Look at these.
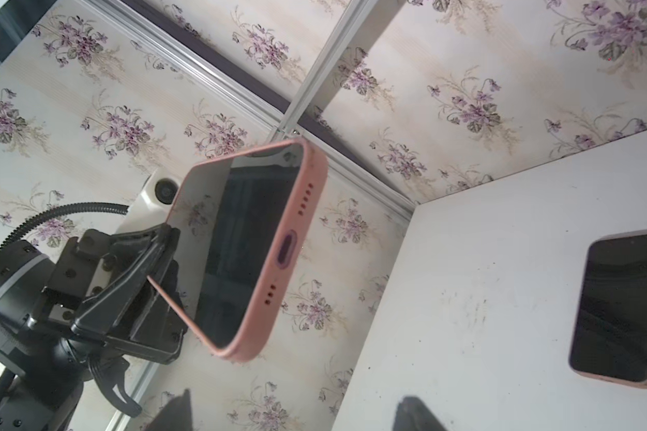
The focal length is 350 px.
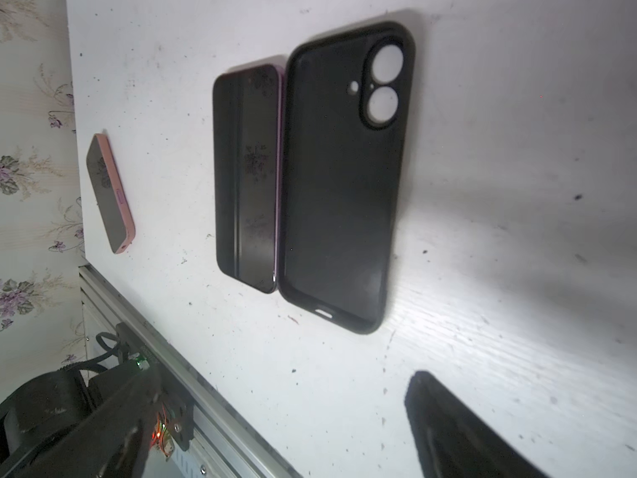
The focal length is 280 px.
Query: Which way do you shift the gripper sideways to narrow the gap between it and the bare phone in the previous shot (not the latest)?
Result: right
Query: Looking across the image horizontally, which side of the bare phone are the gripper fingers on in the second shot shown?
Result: right
